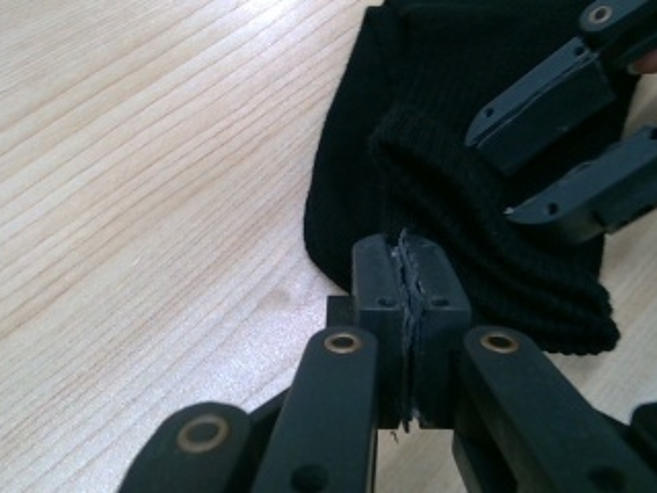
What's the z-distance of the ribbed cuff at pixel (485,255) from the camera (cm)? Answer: 11.3 cm
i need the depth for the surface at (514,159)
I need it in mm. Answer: 130 mm
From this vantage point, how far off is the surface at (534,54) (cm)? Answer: 16.2 cm
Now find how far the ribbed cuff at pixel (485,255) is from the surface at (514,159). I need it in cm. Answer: 3.7 cm
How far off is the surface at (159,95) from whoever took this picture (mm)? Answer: 178 mm
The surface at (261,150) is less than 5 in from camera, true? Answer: no
